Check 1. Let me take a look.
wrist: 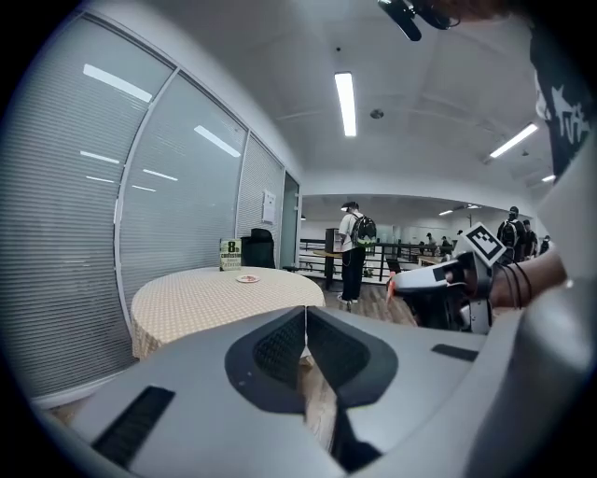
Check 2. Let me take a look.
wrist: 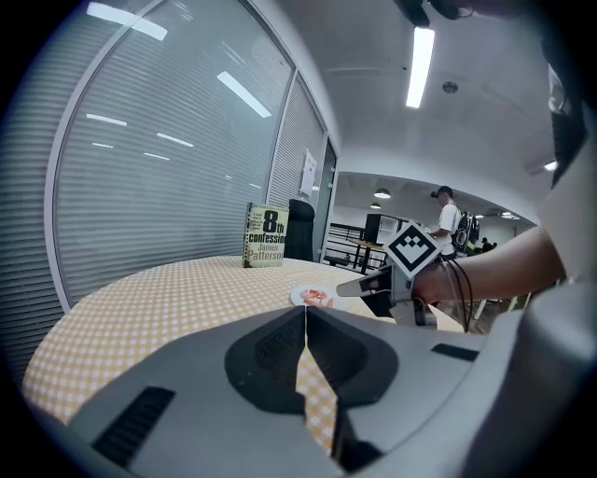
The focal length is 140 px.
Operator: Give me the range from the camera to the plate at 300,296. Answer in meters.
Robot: 0.38 m.
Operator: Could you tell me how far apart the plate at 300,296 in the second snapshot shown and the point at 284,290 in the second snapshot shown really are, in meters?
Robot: 0.06 m.
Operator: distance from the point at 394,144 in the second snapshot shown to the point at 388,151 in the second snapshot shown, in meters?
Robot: 0.21 m.
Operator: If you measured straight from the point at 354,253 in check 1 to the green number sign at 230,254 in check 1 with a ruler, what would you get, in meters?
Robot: 1.69 m.
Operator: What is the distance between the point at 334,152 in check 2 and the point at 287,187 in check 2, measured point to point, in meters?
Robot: 1.82 m.
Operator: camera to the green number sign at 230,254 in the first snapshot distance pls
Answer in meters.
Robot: 1.03 m.
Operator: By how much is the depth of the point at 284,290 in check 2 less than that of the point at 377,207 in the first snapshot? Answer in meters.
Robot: 3.65 m.
